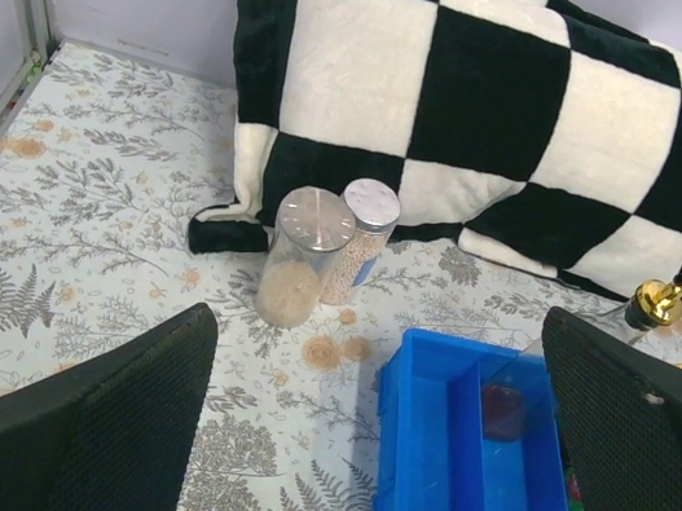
Operator: Next: point (236, 211) or point (55, 395), which is closer to the camera?
(a) point (236, 211)
(b) point (55, 395)
Robot: b
Operator: Next: point (448, 250) or point (423, 380), which is closer to the camera?
(a) point (423, 380)
(b) point (448, 250)
Robot: a
Operator: Next: point (18, 322) or point (372, 305), which is closer to the camera?
(a) point (372, 305)
(b) point (18, 322)
Robot: b
Operator: What's the distance to point (374, 360) from the camera position?
(a) 90 cm
(b) 60 cm
(c) 40 cm
Robot: b
Operator: what is distance between point (423, 380) and point (236, 211)
(a) 13 cm
(b) 27 cm
Robot: b
